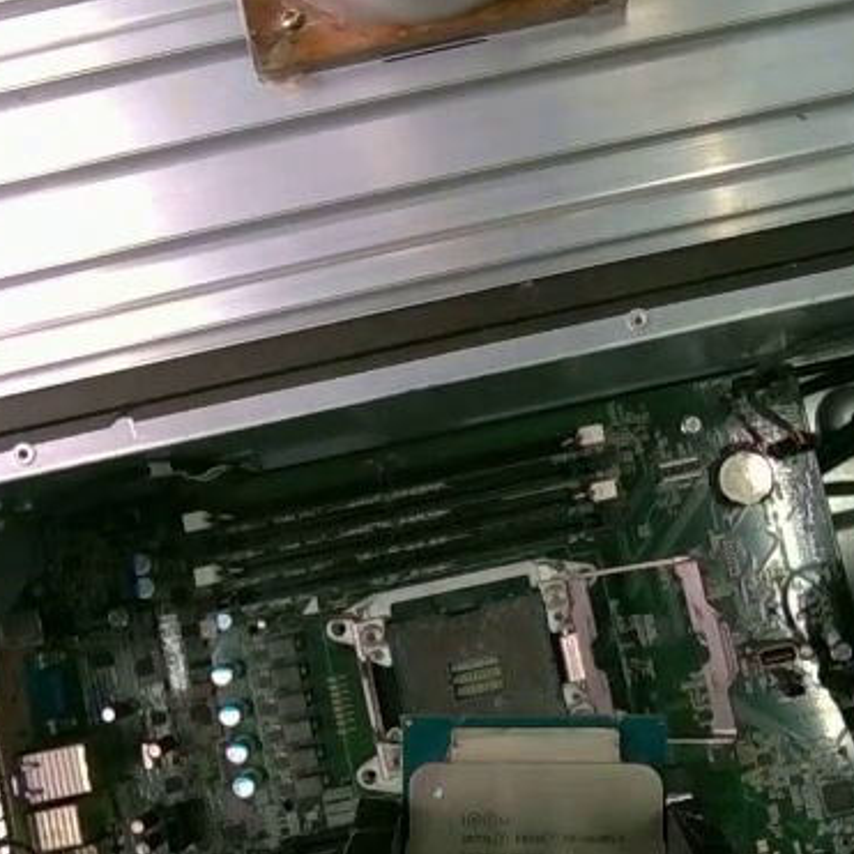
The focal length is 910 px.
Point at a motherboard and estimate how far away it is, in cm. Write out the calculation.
Location: (224, 645)
Edges: (20, 773), (848, 648)
Size in pixels = √((848 - 20)² + (773 - 648)²) = 837 px
True size ≈ 29.9 cm
Distance = focal length × true size / size in pixels = 910 × 29.9 / 837 = 32.5 cm
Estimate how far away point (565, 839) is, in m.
0.149
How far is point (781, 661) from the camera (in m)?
0.334
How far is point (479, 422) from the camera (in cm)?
34.4
